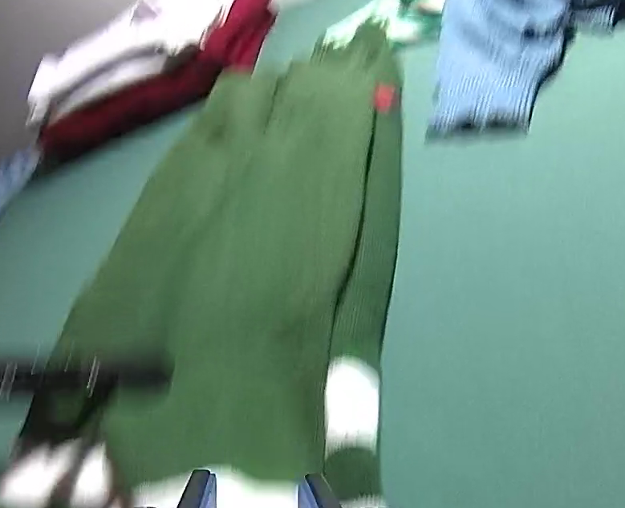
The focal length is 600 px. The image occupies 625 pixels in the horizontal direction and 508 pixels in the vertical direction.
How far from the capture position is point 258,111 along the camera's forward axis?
1.434ft

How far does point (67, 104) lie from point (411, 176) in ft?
1.39

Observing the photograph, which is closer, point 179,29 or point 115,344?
point 115,344

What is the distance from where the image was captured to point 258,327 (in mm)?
263

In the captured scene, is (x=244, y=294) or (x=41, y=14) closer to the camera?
(x=244, y=294)

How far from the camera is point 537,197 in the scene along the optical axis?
10.79 inches

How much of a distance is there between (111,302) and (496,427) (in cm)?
23.4

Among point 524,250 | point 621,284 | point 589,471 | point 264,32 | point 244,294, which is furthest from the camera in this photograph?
point 264,32

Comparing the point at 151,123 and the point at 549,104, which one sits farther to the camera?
the point at 151,123

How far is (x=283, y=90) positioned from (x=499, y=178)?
0.22 meters

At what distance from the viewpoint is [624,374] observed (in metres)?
0.19

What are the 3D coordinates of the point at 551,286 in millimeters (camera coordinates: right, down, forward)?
(99, 11, 233)

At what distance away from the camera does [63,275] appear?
44.6cm

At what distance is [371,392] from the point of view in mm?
220

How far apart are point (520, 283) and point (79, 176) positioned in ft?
1.64

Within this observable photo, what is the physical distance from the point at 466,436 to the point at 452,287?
2.95 inches

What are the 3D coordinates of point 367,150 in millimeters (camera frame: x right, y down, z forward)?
(31, -58, 330)

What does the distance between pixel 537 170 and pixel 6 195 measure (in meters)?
0.75

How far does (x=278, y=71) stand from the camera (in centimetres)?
49.5

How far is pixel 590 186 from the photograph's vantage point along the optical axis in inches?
10.35

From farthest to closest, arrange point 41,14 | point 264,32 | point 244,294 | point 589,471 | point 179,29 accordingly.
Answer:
point 41,14
point 264,32
point 179,29
point 244,294
point 589,471

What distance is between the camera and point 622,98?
29.9 cm

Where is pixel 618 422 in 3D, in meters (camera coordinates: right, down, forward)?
(0.105, 0.053, 0.178)
